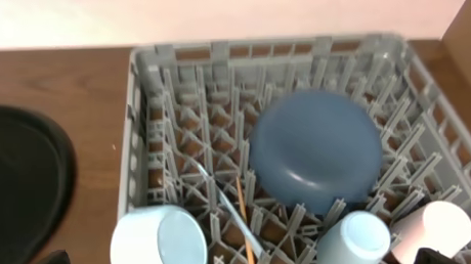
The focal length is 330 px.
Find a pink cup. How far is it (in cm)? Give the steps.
Pixel: (434, 232)
Edges: (394, 257), (467, 213)
Apparent size = sqrt((467 - 394)**2 + (257 - 213)**2) = 85 px
Actual size ~ 10.6 cm
Distance = focal length * actual size / apparent size = 330 * 10.6 / 85 = 41.2 cm
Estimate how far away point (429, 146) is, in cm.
54.0
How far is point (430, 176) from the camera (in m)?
0.536
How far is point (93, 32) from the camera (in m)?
0.675
